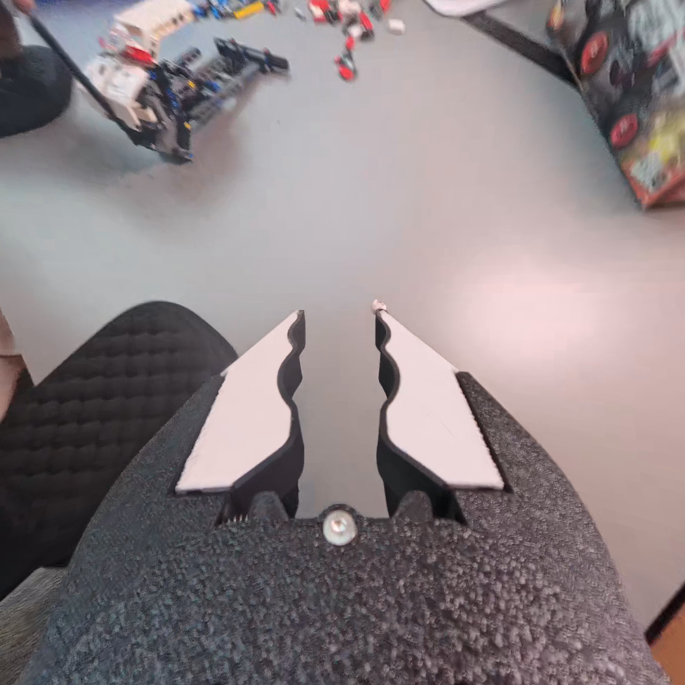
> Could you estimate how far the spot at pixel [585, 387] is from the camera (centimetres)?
Depth: 21.2 centimetres.
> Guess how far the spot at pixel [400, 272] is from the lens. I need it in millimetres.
That's 249 millimetres.
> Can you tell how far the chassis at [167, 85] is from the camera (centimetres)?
Roughly 24.8 centimetres from the viewpoint.
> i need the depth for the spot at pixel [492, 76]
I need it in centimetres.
Roughly 31.3 centimetres from the viewpoint.
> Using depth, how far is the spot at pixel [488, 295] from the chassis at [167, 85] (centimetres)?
About 32.8 centimetres, straight-line.
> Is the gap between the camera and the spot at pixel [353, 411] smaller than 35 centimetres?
Yes
